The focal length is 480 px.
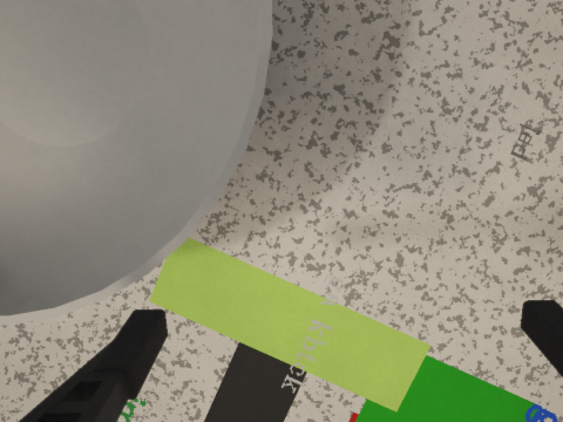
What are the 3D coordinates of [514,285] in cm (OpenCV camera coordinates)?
(9.5, 3.0, 19.4)

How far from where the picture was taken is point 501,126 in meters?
0.186

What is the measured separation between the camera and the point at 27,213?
0.195 metres

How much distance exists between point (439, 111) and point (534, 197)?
0.168 ft

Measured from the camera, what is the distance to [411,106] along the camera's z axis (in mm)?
188

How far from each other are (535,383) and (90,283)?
180 mm

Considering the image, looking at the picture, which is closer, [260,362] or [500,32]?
[500,32]

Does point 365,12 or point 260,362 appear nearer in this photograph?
point 365,12

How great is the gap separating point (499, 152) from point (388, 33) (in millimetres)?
64

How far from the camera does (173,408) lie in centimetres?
21.7

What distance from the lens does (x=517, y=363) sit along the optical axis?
7.79 inches

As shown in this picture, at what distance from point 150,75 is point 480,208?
0.142 meters

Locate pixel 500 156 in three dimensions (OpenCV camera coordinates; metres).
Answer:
(0.086, -0.022, 0.187)

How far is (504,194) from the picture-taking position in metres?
0.189

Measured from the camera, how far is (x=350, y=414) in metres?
0.209

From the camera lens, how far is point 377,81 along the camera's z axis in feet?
0.618
